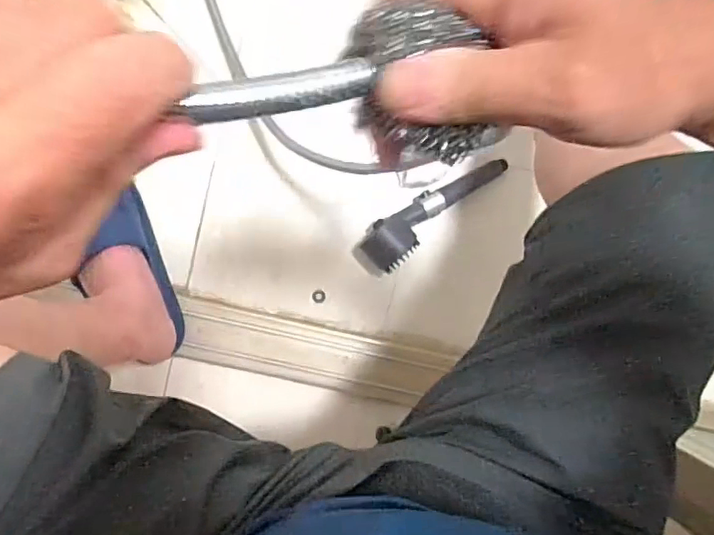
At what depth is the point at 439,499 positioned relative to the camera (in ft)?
1.307

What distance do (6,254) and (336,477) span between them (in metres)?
0.344

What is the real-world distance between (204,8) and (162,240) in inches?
13.09

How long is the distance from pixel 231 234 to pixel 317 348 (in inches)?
8.24

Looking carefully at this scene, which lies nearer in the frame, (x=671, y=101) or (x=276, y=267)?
(x=671, y=101)

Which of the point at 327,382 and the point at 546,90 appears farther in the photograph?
the point at 327,382

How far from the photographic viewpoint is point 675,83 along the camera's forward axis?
0.660 feet

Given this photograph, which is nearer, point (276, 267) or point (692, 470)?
point (692, 470)

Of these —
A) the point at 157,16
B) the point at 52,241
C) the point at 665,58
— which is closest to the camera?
the point at 52,241

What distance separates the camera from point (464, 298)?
33.10 inches

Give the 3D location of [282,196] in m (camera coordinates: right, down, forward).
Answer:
(-0.109, -0.102, 0.816)

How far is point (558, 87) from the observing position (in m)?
0.199

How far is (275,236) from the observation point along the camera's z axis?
821 millimetres

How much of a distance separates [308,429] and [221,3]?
66.0 cm

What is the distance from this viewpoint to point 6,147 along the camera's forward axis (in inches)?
5.13

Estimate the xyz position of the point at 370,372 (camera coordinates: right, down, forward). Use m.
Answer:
(0.020, 0.156, 0.813)

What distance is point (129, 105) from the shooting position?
0.149m

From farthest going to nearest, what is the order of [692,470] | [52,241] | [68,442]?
[692,470] → [68,442] → [52,241]

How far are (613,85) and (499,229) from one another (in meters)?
0.647

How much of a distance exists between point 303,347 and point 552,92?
2.182 ft

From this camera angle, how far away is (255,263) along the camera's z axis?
0.819m

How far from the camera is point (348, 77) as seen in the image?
208mm

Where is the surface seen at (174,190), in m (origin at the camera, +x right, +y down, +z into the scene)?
(-0.256, -0.107, 0.778)
